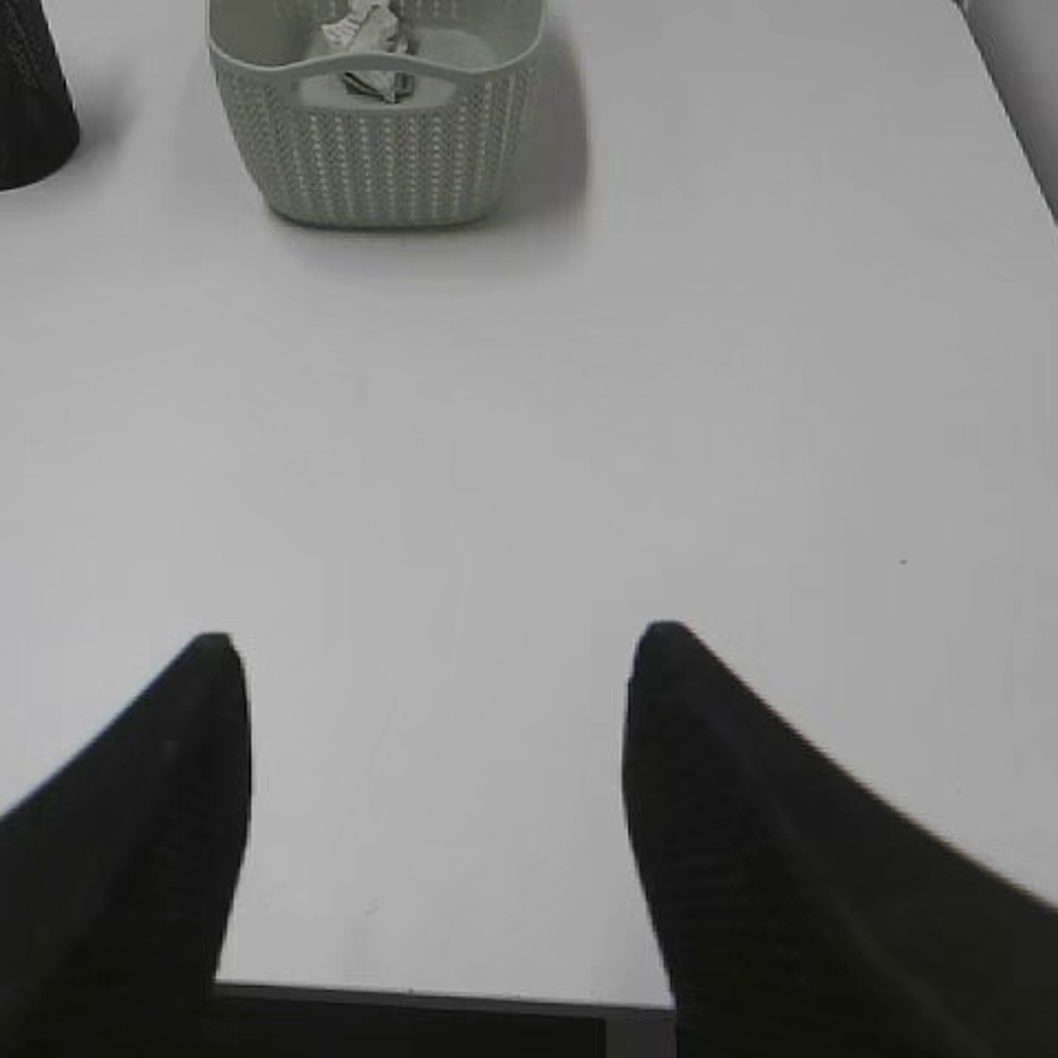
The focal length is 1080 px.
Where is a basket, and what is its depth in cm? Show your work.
Position in the image: (340, 159)
Endpoints: (228, 114), (527, 114)
Apparent size = 527 - 228 = 299 px
True size ~ 12.9 cm
Distance = focal length * true size / apparent size = 1080 * 12.9 / 299 = 46.6 cm
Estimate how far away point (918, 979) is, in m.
0.061
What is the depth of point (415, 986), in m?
0.315
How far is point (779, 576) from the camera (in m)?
0.397
